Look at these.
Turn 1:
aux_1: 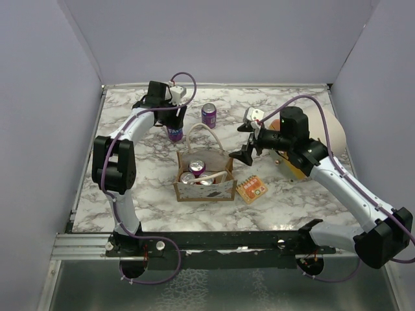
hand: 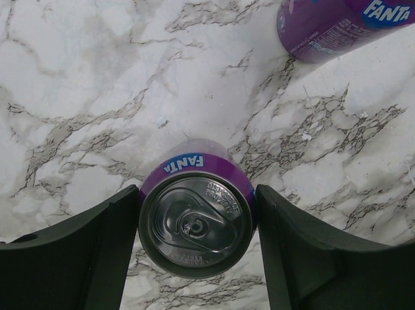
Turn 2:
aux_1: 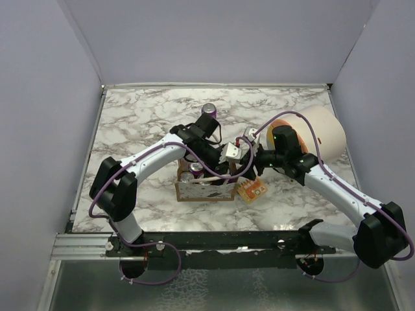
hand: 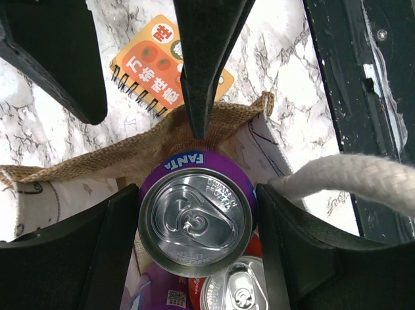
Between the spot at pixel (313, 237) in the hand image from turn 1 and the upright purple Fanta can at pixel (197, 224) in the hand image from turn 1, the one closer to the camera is the spot at pixel (313, 237) in the hand image from turn 1.
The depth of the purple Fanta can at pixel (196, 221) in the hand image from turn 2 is 12.2 cm.
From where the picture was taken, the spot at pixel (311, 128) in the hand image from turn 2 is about 28.3 cm away.
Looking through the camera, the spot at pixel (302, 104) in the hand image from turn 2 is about 28.3 cm away.
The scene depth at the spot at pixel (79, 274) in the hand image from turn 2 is 7.5 cm.
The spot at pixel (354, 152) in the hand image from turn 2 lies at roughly 28.8 cm from the camera.
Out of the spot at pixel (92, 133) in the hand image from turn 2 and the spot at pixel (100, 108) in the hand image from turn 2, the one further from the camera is the spot at pixel (92, 133) in the hand image from turn 2.
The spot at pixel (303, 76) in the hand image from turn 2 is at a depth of 28.4 cm.
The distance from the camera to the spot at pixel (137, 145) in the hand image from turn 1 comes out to 23.0 cm.
